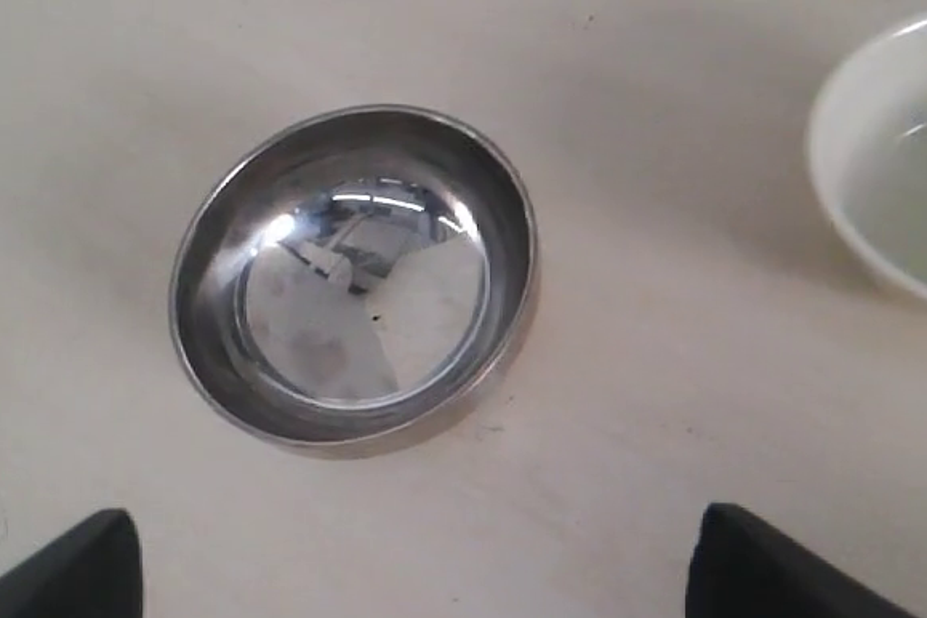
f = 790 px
Question: Left of the end effector or right of it, where's the white bowl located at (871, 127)?
Answer: right

Question: I need the approach-axis distance from the fingertips to the white bowl. Answer in centimeters. Number only.
Answer: 21.3

Question: Compute the up-down displacement of the white bowl from the gripper's pointing axis in the gripper's own frame. Answer in centimeters.
Answer: up by 4.6

